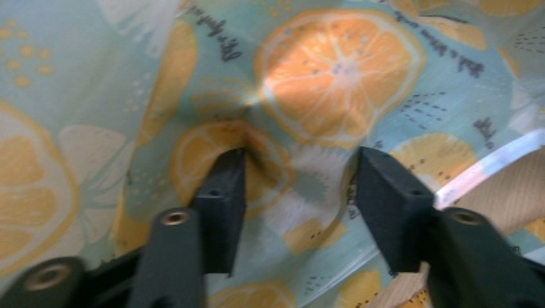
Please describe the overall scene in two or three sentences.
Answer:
A light blue, wrinkled, cloth-like material printed with orange citrus slices fills most of the view. Two black gripper fingers reach in from the lower part of the image, on either side of a raised fold in the material. A brown surface is partly visible at the right, beside a pale strip along the edge of the material.
depth of point (157, 150)
Measure in cm. Digits only.
Answer:
9.8
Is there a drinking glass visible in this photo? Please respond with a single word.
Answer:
No
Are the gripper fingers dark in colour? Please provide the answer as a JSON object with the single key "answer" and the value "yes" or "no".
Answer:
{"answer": "yes"}
